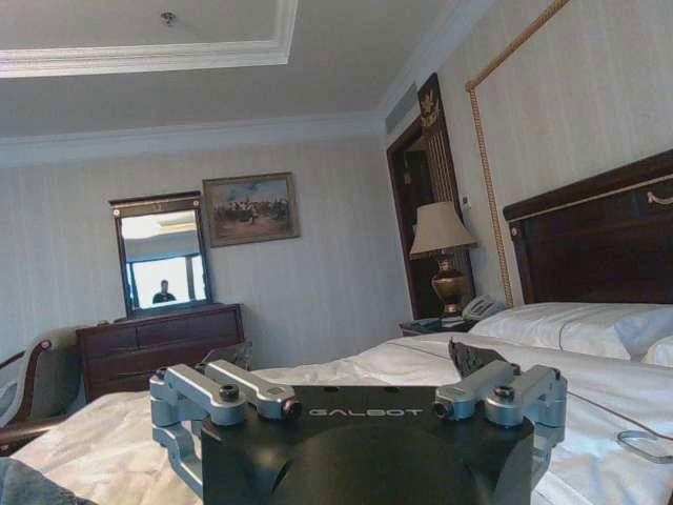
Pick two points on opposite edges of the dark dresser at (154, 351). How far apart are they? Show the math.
Real size ~ 113.5 cm
Edge pixels: (82, 365), (243, 335)
Size in pixels = sqrt((243 - 82)**2 + (365 - 335)**2) = 164 px
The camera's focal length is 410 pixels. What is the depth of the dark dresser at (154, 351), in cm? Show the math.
Distance = focal length * real size / size in pixels = 410 * 113.5 / 164 = 283.8 cm
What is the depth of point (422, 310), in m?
3.73
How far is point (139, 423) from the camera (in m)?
1.16
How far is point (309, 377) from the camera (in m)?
1.53
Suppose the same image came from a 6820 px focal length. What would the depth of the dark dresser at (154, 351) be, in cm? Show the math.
Distance = focal length * real size / size in pixels = 6820 * 113.5 / 164 = 4719.9 cm
